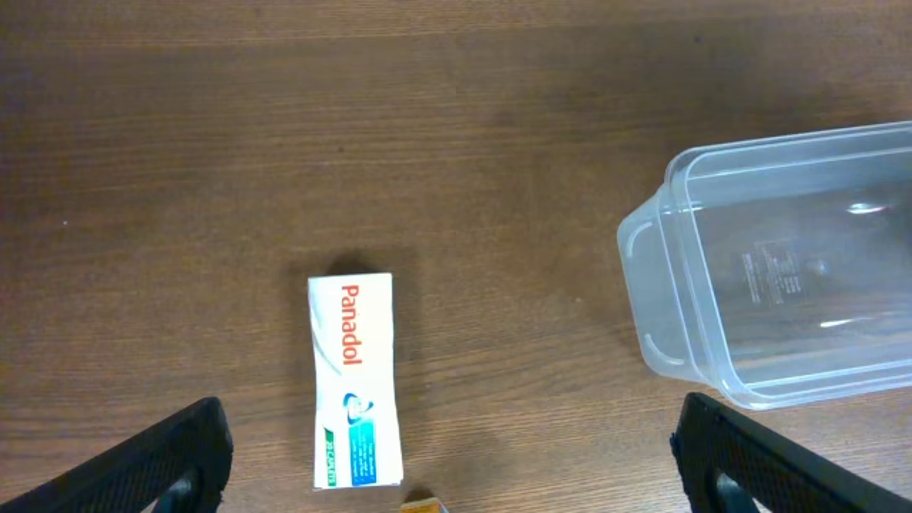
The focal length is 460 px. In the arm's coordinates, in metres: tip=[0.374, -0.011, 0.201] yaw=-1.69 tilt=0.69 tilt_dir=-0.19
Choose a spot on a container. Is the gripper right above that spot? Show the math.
Container: pixel (764, 242)
Going straight down, the gripper lands at: (434, 383)
Gap right in the image: about 0.240 m
Gap up in the image: about 0.101 m
Image right, in the arm's axes = (cos(yaw), sin(yaw)) = (cos(-1.69), sin(-1.69)) = (-0.119, -0.993)
Image up, in the arm's axes = (-sin(yaw), cos(yaw)) = (0.993, -0.119)
Move = gap right * image right + gap up * image up = 0.240 * (-0.119, -0.993) + 0.101 * (0.993, -0.119) = (0.072, -0.250) m
Goal = tip + move = (0.374, -0.011) + (0.072, -0.250) = (0.446, -0.261) m
Distance to move = sqrt(0.072^2 + (-0.250)^2) = 0.260 m
Lined up (within 0.02 m)? 0.260 >= 0.02, so no
